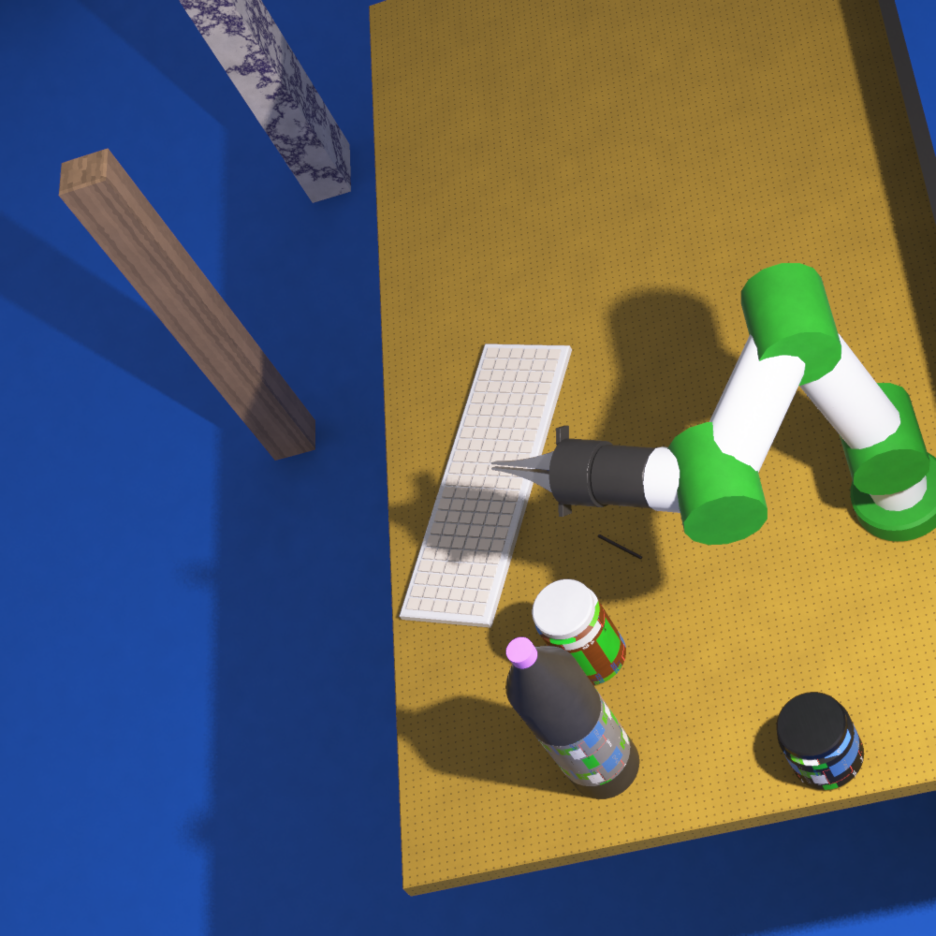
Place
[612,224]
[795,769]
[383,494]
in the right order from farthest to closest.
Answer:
[383,494] > [612,224] > [795,769]

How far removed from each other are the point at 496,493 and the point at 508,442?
0.273ft

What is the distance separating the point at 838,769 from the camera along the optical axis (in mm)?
2212

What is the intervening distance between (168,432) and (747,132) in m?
1.577

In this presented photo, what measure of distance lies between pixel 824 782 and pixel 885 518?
34.4cm

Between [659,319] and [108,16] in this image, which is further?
[108,16]

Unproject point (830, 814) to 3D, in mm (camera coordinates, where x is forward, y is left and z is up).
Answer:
(3040, -561, -536)

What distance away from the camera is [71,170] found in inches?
126.05

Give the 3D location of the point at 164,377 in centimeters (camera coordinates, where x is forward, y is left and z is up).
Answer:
(406.0, 62.7, 18.7)

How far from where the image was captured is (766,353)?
207.2 centimetres

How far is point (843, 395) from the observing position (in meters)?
2.174

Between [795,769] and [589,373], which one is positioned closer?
[795,769]

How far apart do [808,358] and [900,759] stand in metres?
0.492

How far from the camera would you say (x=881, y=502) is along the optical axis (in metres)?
2.371

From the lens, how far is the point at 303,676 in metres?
3.534

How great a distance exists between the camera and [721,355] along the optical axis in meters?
2.636

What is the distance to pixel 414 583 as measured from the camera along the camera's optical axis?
260.0 cm
